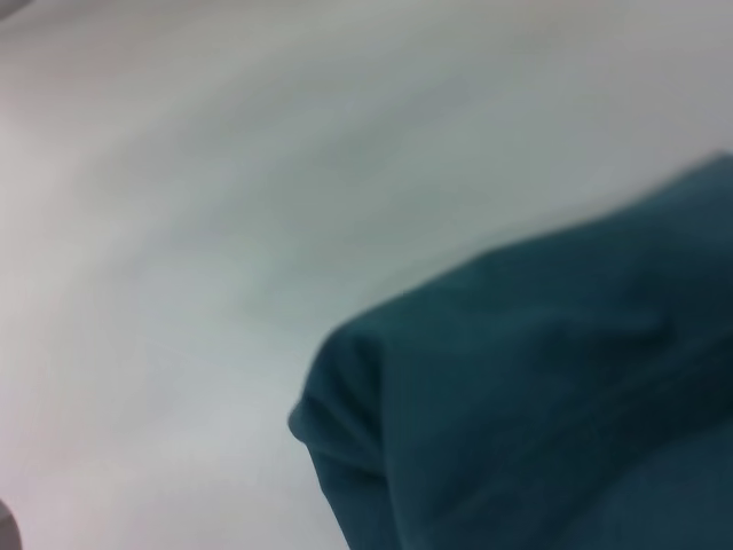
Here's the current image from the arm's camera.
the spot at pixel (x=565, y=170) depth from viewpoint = 0.354 meters
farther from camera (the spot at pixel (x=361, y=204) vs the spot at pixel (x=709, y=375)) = the spot at pixel (x=361, y=204)
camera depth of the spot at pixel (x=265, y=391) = 0.343 meters
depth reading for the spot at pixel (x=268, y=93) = 0.463 meters
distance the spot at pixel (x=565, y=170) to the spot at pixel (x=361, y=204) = 0.108 meters
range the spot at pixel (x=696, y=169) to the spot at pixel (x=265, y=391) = 0.231 meters
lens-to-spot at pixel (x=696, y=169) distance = 0.325 meters
